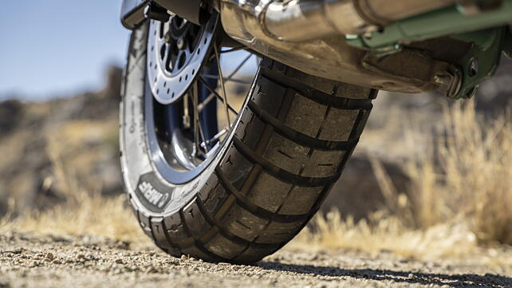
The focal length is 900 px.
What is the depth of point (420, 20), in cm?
101.4
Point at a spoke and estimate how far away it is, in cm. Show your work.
Pixel: (222, 85)
Edge pixels: (215, 43), (229, 127)
Size in pixels = sqrt((229 - 215)^2 + (127 - 43)^2) = 85 px
Actual size ≈ 13.5 cm
Distance = focal length * actual size / size in pixels = 900 * 13.5 / 85 = 142.9 cm
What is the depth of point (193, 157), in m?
1.676
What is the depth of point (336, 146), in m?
1.359
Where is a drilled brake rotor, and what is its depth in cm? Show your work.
Pixel: (177, 55)
Edge pixels: (156, 100), (214, 13)
Size in pixels = sqrt((214 - 156)^2 + (100 - 13)^2) = 105 px
Actual size ≈ 17.4 cm
Distance = focal length * actual size / size in pixels = 900 * 17.4 / 105 = 149.1 cm
